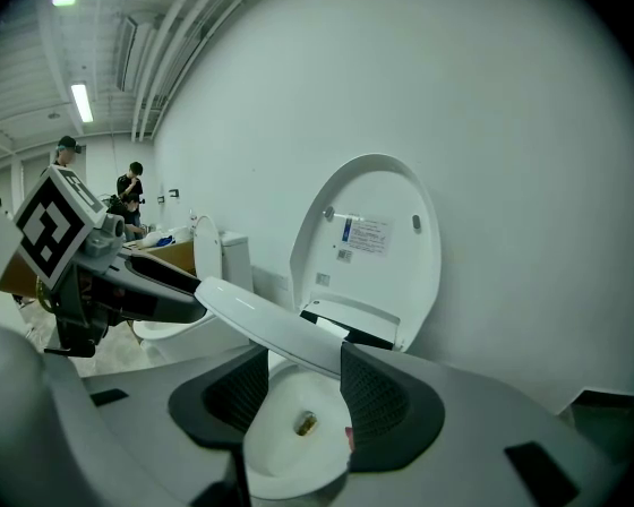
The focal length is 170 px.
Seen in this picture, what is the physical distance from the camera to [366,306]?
51.1cm

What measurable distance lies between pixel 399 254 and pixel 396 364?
44.1 cm

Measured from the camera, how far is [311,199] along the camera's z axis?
27.52 inches

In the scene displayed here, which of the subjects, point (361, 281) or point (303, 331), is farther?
point (361, 281)

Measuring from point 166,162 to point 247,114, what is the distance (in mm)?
2348

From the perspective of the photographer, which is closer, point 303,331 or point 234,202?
point 303,331

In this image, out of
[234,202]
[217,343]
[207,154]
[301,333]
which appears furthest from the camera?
[207,154]

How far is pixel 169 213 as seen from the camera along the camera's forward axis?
2138 mm

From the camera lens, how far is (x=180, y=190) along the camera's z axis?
1.650 m

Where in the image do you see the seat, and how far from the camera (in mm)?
(271,319), 107 mm

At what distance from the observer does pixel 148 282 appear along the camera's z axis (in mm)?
106

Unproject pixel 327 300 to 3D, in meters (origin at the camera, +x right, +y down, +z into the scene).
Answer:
(0.038, 0.161, 0.573)

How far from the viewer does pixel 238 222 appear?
103.5 cm

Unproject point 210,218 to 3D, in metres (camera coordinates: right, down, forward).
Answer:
(-0.477, -0.160, 0.678)

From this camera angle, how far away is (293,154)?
700 millimetres

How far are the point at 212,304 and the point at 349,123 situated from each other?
2.288ft

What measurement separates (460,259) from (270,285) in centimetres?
92.5

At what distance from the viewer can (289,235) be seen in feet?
2.670
